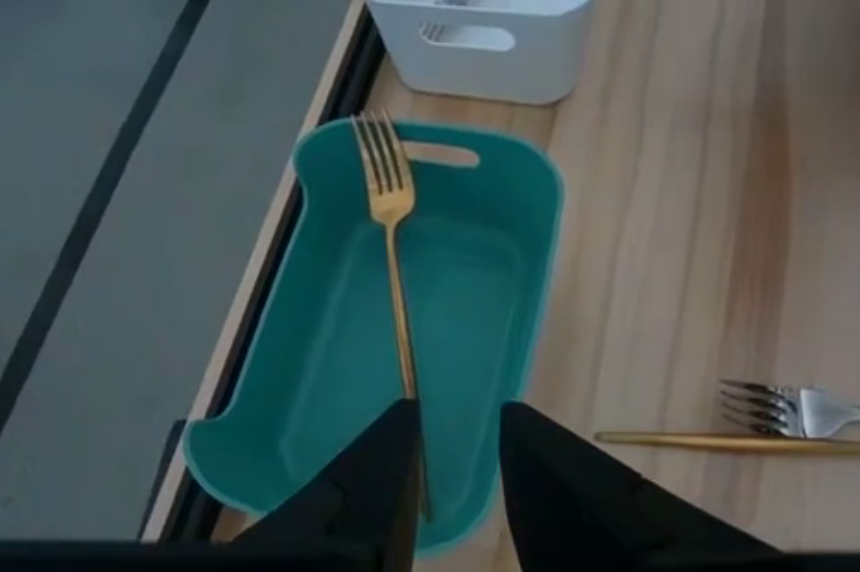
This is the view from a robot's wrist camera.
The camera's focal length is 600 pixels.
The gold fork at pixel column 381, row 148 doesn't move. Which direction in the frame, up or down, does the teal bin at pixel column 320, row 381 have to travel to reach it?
up

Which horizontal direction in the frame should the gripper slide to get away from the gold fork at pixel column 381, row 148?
right

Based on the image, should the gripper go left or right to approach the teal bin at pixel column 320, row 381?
left

